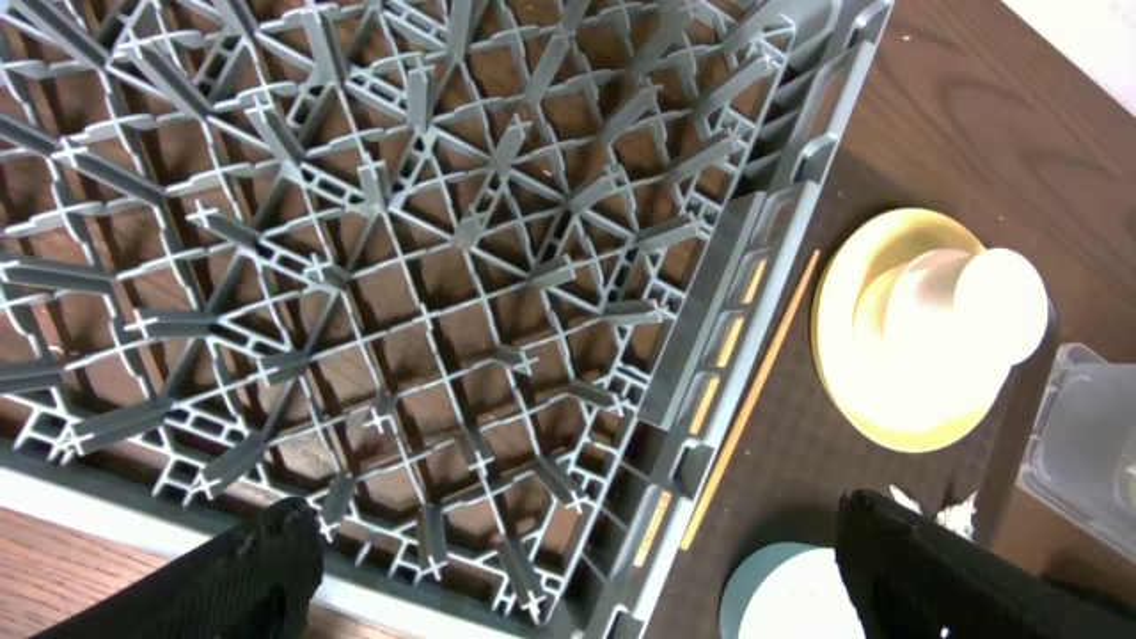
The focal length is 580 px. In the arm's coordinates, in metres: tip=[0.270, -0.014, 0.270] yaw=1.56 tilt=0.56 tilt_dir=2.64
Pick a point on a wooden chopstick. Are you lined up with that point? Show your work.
Wooden chopstick: pixel (806, 276)
Where the gripper would land: (442, 387)
Error right in the picture ≈ 0.264 m
Error up in the picture ≈ 0.081 m
Picture right, in the arm's axes = (cos(yaw), sin(yaw)) = (cos(1.56), sin(1.56)) = (0.011, 1.000)
Picture up, in the arm's axes = (-sin(yaw), cos(yaw)) = (-1.000, 0.011)
Move = error right × picture right + error up × picture up = 0.264 × (0.011, 1.000) + 0.081 × (-1.000, 0.011) = (-0.078, 0.265) m
New position = tip + move = (0.270, -0.014) + (-0.078, 0.265) = (0.192, 0.251) m
Distance to move = √((-0.078)² + 0.265²) = 0.276 m
Lined up (within 0.02 m)? 0.276 ≥ 0.02, so no
